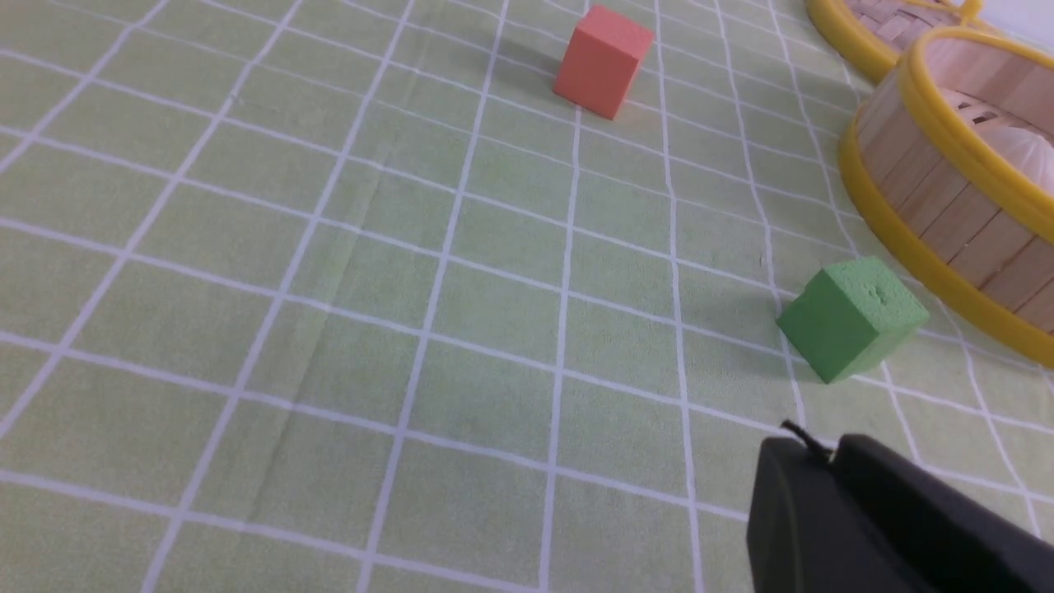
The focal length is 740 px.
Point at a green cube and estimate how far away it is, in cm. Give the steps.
Pixel: (846, 322)
Opposite edges: (804, 358), (896, 276)
Size in pixels = sqrt((896 - 804)**2 + (358 - 276)**2) = 123 px
Actual size ~ 4.9 cm
Depth = focal length * actual size / size in pixels = 740 * 4.9 / 123 = 29.5 cm
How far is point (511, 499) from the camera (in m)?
0.221
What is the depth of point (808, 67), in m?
0.509
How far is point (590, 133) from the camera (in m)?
0.369
